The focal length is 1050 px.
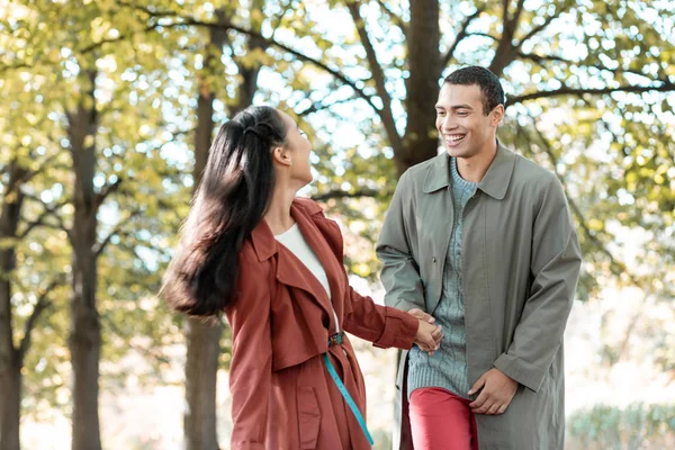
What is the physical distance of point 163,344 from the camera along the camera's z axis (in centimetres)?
1969

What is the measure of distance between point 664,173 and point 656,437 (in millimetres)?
3131

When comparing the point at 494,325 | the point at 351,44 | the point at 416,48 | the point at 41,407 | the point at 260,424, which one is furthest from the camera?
the point at 41,407

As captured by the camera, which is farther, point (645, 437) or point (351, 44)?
point (351, 44)

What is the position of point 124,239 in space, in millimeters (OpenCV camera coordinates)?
(-3411, 225, 16812)

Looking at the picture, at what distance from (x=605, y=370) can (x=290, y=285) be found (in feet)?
80.7

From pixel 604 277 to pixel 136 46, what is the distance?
5733 millimetres

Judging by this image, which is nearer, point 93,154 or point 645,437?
point 645,437

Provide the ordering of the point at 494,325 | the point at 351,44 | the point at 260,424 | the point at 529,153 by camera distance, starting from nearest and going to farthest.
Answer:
1. the point at 260,424
2. the point at 494,325
3. the point at 529,153
4. the point at 351,44

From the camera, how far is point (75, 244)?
14.9 metres

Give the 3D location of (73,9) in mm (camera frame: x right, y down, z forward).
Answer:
(-2459, -2008, 9797)

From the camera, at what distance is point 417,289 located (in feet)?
15.4

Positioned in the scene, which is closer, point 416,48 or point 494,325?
point 494,325

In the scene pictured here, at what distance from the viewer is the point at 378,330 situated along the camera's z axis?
14.7 feet

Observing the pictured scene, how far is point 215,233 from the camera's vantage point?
374cm

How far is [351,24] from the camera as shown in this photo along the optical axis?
43.8ft

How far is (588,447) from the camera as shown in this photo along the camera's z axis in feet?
37.3

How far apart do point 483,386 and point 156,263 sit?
13.4 metres

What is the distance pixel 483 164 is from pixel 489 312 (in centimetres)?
67

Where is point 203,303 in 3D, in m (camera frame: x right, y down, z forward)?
(-0.47, 0.27, 3.65)

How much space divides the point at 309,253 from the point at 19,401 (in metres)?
14.9

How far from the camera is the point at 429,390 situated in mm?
4496

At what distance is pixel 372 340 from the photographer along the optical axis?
4531 mm
